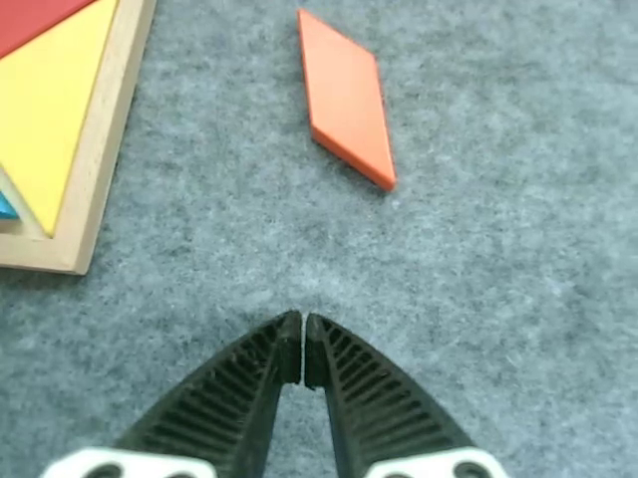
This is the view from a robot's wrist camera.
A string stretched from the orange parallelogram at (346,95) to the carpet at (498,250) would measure 7 centimeters.
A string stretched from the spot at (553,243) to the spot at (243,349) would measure 10 centimeters.
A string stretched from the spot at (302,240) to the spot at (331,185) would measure 2 centimeters.
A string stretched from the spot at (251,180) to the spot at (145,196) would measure 4 centimeters.
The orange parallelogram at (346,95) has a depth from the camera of 16 centimeters.
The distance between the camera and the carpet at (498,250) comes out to 15 centimeters.
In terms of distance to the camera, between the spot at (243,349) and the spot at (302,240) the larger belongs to the spot at (302,240).
